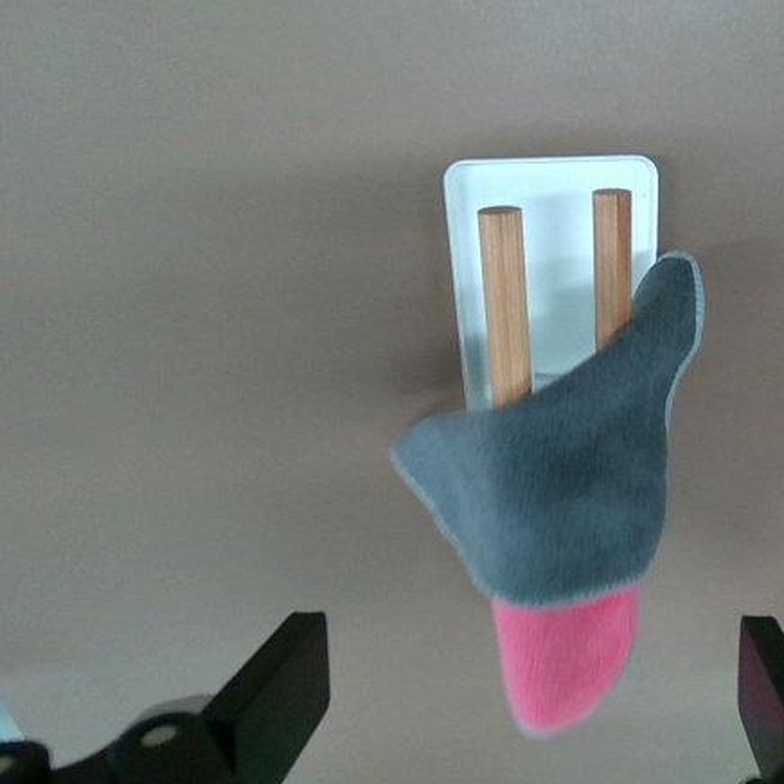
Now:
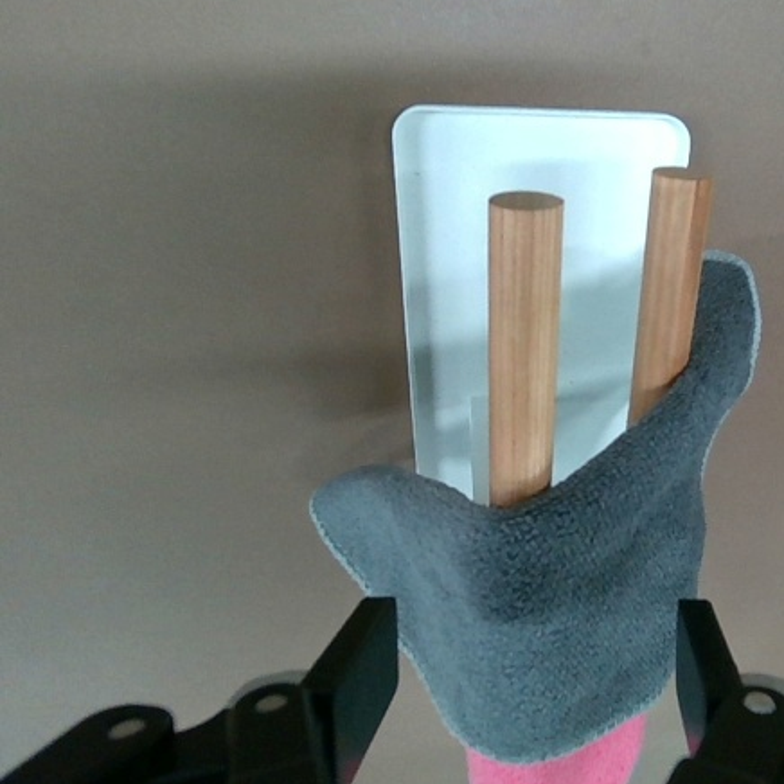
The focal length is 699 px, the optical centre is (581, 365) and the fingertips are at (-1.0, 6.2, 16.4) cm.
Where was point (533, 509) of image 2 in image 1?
[516, 405]
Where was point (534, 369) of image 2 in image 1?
[510, 311]
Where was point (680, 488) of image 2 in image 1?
[631, 410]
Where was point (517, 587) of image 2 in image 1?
[508, 459]
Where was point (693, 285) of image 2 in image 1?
[624, 265]
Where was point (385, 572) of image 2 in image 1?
[439, 482]
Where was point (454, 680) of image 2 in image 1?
[478, 544]
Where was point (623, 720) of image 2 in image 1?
[604, 590]
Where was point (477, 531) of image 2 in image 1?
[483, 422]
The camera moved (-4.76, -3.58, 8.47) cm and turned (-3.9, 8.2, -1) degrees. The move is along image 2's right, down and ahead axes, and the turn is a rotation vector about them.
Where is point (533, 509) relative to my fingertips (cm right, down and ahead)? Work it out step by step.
Match in image 1: (516, 405)
Lens distortion: small
Without the rotation = (516, 405) rotated by (3.9, -8.2, 1) degrees = (413, 356)
Parallax in y = 356 - 509 = -153 px
Pixels from centre = 356 - 365 = -9 px
Depth = (focal length * move down - pixels from centre * move ahead) / parallax = (699 * (-3.58) - (-9) * 8.47) / (-153) = (-2502.42 - (-76.23)) / (-153) = -2426.19 / (-153) = 15.9 cm
Right of the camera = (x - centre x) * depth / focal length = (533 - 581) * 15.9 / 699 = -1.1 cm
Down from the camera = (y - centre y) * depth / focal length = (509 - 365) * 15.9 / 699 = 3.3 cm
From the fingertips = (right, down, depth) - fingertips = (-1.1, 3.3, 15.9) - (-1.0, 6.2, 16.4) = (-0.1, -2.9, -0.5) cm
Would the fingertips close on that exact spot? no
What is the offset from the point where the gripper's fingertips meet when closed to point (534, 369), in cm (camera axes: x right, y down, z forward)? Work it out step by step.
Match in image 1: (510, 311)
Lens distortion: small
Without the rotation = (510, 311) rotated by (3.9, -8.2, 1) degrees = (407, 259)
Parallax in x = 407 - 534 = -127 px
Pixels from centre = 407 - 581 = -174 px
Depth = (focal length * move right - pixels from centre * move ahead) / parallax = (699 * (-4.76) - (-174) * 8.47) / (-127) = (-3327.24 - (-1473.78)) / (-127) = -1853.46 / (-127) = 14.6 cm
Right of the camera = (x - centre x) * depth / focal length = (534 - 581) * 14.6 / 699 = -1.0 cm
Down from the camera = (y - centre y) * depth / focal length = (369 - 365) * 14.6 / 699 = 0.1 cm
From the fingertips = (right, down, depth) - fingertips = (-1.0, 0.1, 14.6) - (-1.0, 6.2, 16.4) = (0.0, -6.1, -1.8) cm
Would the fingertips close on that exact spot? no
